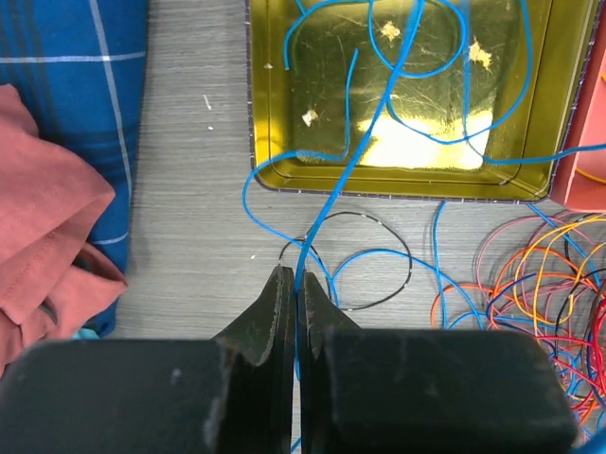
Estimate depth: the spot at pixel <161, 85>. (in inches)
Approximately 10.3in.
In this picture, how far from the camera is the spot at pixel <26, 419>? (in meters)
0.030m from the camera.
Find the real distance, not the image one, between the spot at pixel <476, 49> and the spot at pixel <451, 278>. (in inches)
It's about 6.2in.
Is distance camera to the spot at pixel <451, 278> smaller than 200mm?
nope
